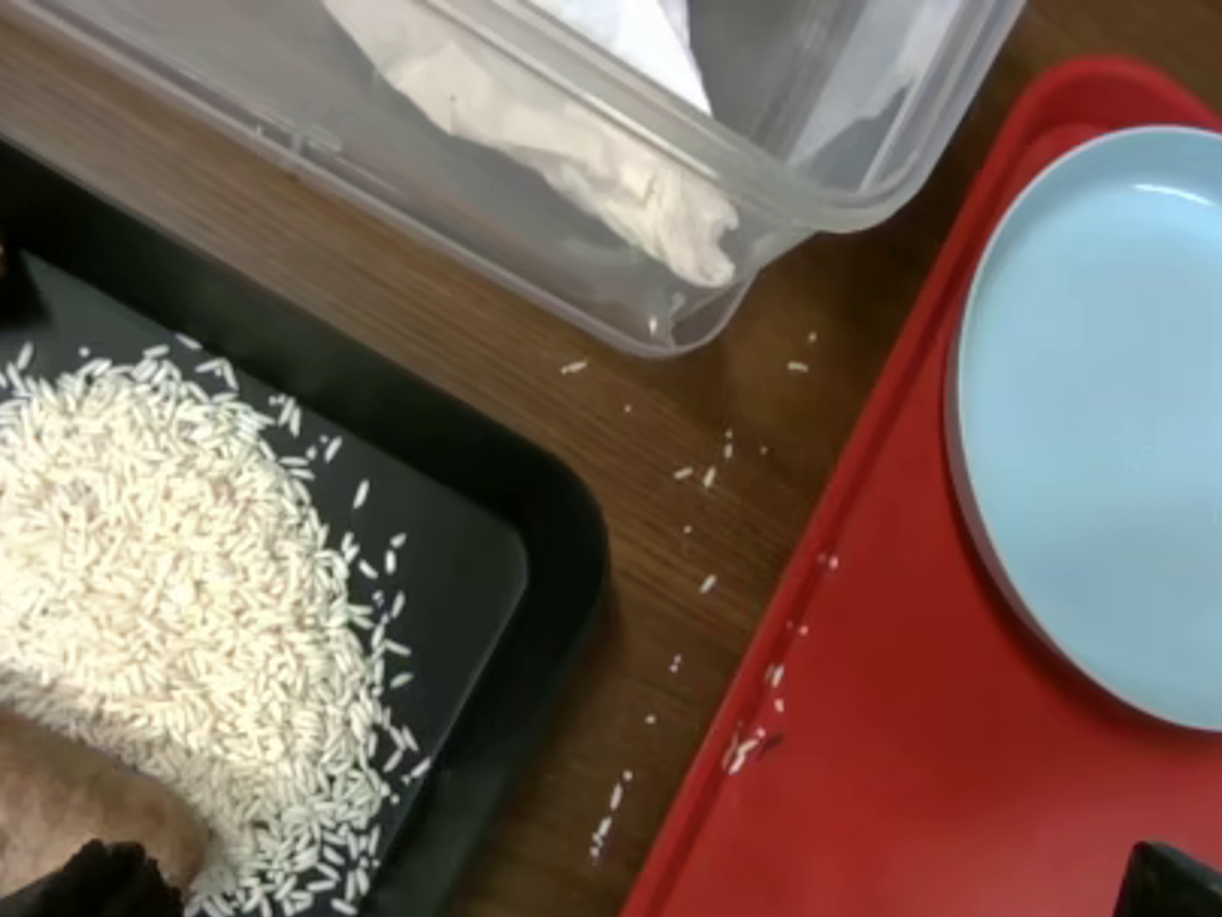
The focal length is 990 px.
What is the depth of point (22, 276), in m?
0.220
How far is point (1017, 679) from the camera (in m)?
0.290
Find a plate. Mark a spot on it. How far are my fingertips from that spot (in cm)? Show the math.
Where the fingertips would meet: pixel (635, 896), depth ~ 9.5 cm
Plate: pixel (1193, 419), depth ~ 31.5 cm
Ahead = object depth - fingertip depth = 31.5 - 9.5 = 22.0 cm
Right of the fingertips ~ 17.8 cm
Down from the fingertips ~ -7.5 cm
Straight-line distance = sqrt(ahead**2 + right**2 + down**2) = sqrt(22.0**2 + 17.8**2 + (-7.5)**2) = 29.3 cm
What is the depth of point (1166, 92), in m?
0.310
